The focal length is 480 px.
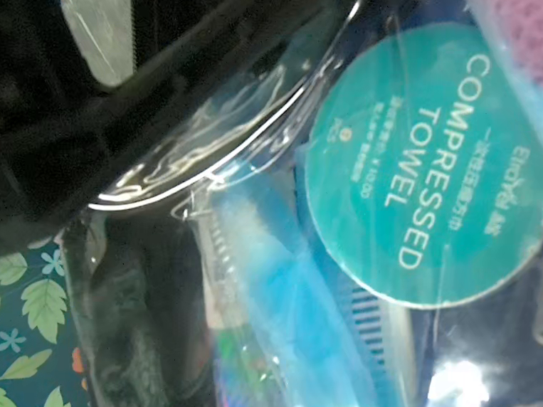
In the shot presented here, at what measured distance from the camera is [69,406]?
697mm

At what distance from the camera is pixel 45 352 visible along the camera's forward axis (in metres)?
0.694

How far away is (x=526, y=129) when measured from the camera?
0.263ft

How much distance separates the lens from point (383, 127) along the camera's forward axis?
0.097m

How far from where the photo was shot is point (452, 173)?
3.47 inches

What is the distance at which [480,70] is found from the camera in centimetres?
8.6

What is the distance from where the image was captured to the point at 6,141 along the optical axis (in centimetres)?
8.1

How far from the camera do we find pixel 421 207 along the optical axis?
9.2 centimetres

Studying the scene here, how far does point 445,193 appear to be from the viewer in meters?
0.089
